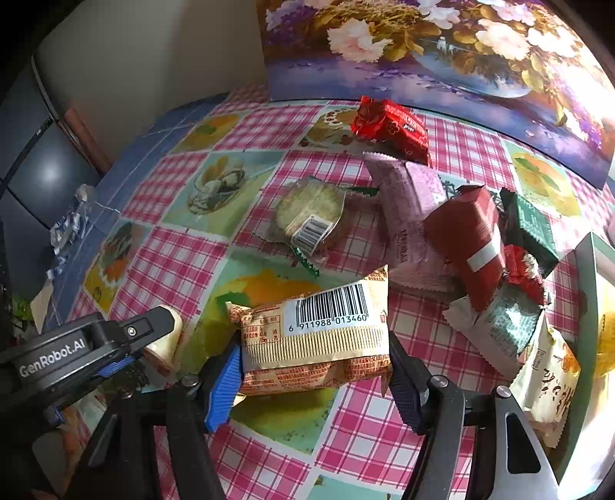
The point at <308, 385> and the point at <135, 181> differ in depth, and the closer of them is the point at <308, 385>.
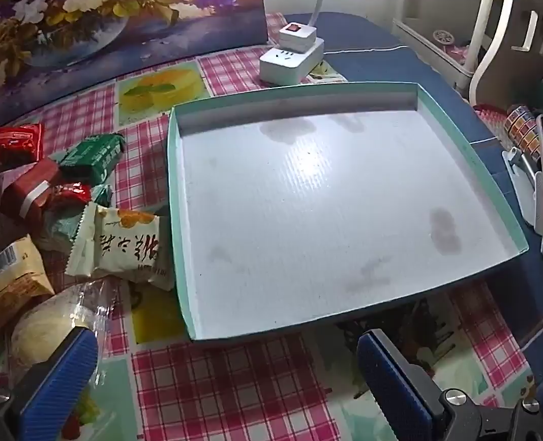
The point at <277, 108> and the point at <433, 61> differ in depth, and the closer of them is the point at <277, 108>.
